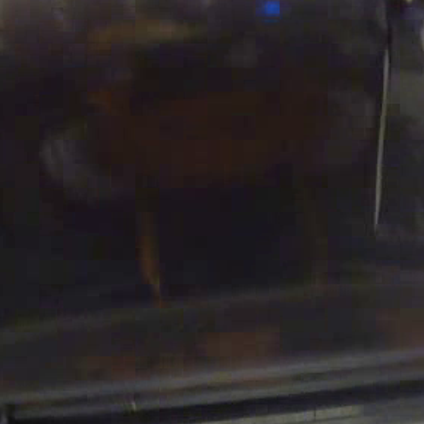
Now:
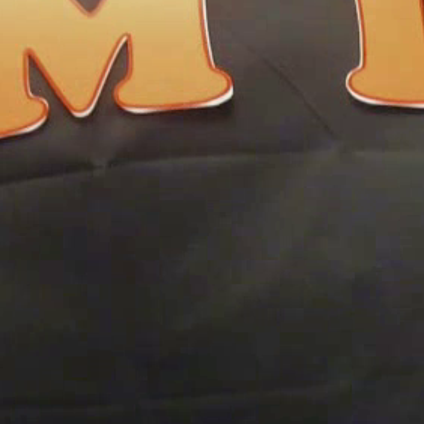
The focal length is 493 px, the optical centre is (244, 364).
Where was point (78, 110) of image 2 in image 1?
out of view
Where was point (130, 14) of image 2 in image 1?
out of view
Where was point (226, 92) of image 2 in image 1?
out of view
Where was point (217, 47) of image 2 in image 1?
out of view
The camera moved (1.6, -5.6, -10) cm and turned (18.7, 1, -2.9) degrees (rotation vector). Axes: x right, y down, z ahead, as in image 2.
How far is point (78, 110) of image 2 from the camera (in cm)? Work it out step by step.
Match in image 1: out of view, so can't triangulate
Depth ≈ 55.1 cm
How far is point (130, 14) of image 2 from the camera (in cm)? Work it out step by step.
Match in image 1: out of view, so can't triangulate
Depth ≈ 49.1 cm
